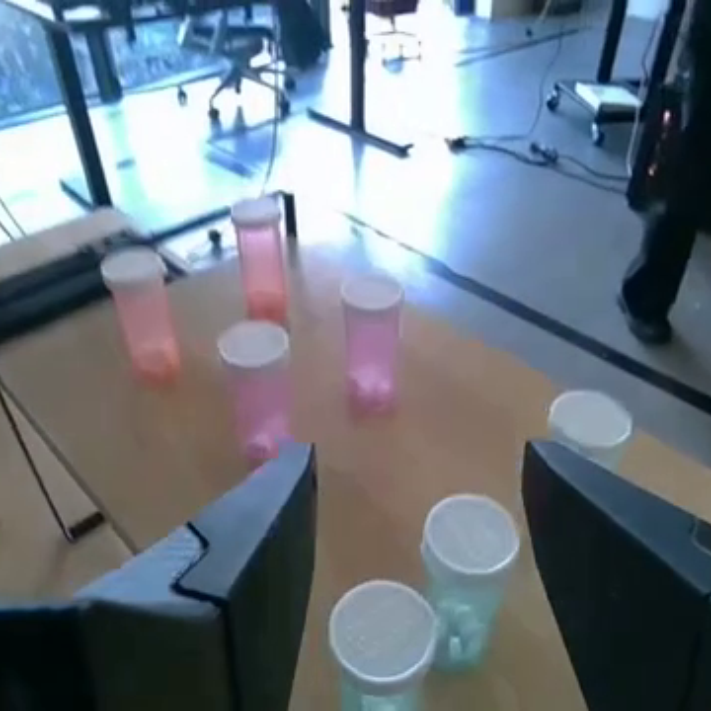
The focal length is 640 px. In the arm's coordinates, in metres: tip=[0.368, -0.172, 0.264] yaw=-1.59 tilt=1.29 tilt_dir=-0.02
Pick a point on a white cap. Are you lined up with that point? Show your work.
White cap: pixel (382, 631)
Going straight down, the gripper lands at: (418, 662)
Gap right in the image ≈ -0.008 m
Gap up in the image ≈ 0.007 m
Image right, in the arm's axes = (cos(yaw), sin(yaw)) = (cos(-1.59), sin(-1.59)) = (-0.019, -1.000)
Image up, in the arm's axes = (-sin(yaw), cos(yaw)) = (1.000, -0.019)
Move = gap right * image right + gap up * image up = -0.008 * (-0.019, -1.000) + 0.007 * (1.000, -0.019) = (0.007, 0.008) m
New position = tip + move = (0.368, -0.172) + (0.007, 0.008) = (0.375, -0.164) m
Length of the move = sqrt(0.007^2 + 0.008^2) = 0.011 m
Lined up (within 0.02 m)? 0.011 < 0.02, so yes
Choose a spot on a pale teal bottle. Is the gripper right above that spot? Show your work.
Pale teal bottle: pixel (469, 550)
Going straight down, the gripper lands at: (418, 662)
Gap right in the image ≈ 0.014 m
Gap up in the image ≈ 0.029 m
Image right, in the arm's axes = (cos(yaw), sin(yaw)) = (cos(-1.59), sin(-1.59)) = (-0.019, -1.000)
Image up, in the arm's axes = (-sin(yaw), cos(yaw)) = (1.000, -0.019)
Move = gap right * image right + gap up * image up = 0.014 * (-0.019, -1.000) + 0.029 * (1.000, -0.019) = (0.029, -0.015) m
New position = tip + move = (0.368, -0.172) + (0.029, -0.015) = (0.397, -0.187) m
Length of the move = sqrt(0.029^2 + (-0.015)^2) = 0.033 m
Lined up (within 0.02 m)? 0.033 >= 0.02, so no
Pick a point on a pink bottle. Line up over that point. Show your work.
Pink bottle: pixel (131, 267)
Going straight down, the gripper lands at: (418, 662)
Gap right in the image ≈ -0.118 m
Gap up in the image ≈ 0.176 m
Image right, in the arm's axes = (cos(yaw), sin(yaw)) = (cos(-1.59), sin(-1.59)) = (-0.019, -1.000)
Image up, in the arm's axes = (-sin(yaw), cos(yaw)) = (1.000, -0.019)
Move = gap right * image right + gap up * image up = -0.118 * (-0.019, -1.000) + 0.176 * (1.000, -0.019) = (0.178, 0.115) m
New position = tip + move = (0.368, -0.172) + (0.178, 0.115) = (0.546, -0.057) m
Length of the move = sqrt(0.178^2 + 0.115^2) = 0.212 m
Lined up before the move (within 0.02 m)? 0.212 >= 0.02, so no
